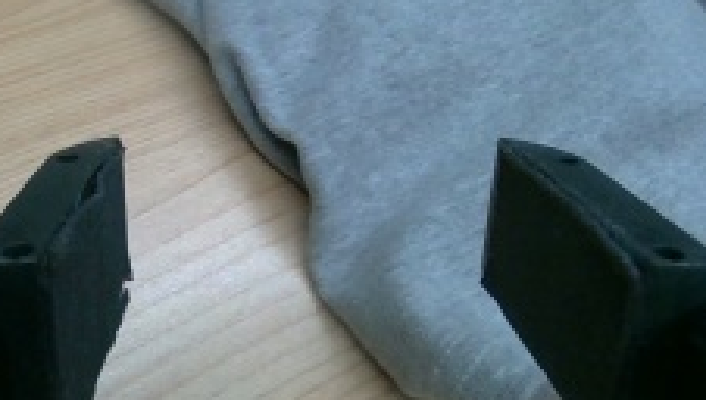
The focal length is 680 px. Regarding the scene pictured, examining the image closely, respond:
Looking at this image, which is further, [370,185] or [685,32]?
[685,32]

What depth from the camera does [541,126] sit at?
215 millimetres

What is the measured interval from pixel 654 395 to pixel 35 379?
0.07m

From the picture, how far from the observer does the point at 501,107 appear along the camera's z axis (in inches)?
8.49

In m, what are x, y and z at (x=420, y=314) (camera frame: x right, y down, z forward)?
(0.015, 0.026, 0.166)

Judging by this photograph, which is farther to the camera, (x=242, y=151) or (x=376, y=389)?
(x=242, y=151)

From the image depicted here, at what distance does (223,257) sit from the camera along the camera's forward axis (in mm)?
180

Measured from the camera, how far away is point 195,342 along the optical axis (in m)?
0.16

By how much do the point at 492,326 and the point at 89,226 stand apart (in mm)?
111

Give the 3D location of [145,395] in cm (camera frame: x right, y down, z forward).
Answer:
(-4.8, 4.5, 15.3)

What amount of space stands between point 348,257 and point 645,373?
0.11 metres

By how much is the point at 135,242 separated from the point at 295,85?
0.06m

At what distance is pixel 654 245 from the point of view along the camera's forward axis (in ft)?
0.25

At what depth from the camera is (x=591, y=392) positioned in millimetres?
82

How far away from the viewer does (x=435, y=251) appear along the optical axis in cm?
18.0

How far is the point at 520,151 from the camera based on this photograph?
97mm

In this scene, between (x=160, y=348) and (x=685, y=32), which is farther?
(x=685, y=32)
